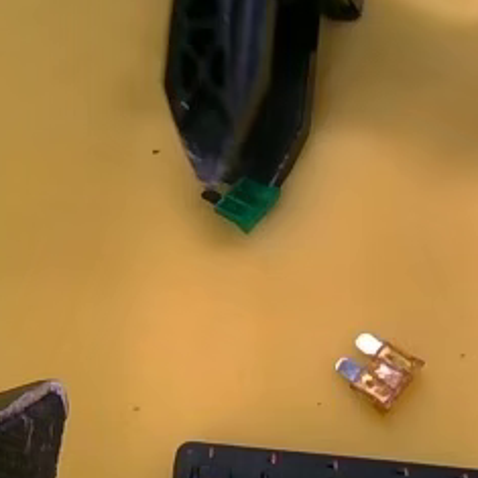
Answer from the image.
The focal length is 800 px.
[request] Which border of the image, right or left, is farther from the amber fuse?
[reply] Left
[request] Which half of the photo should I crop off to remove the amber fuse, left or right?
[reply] Right
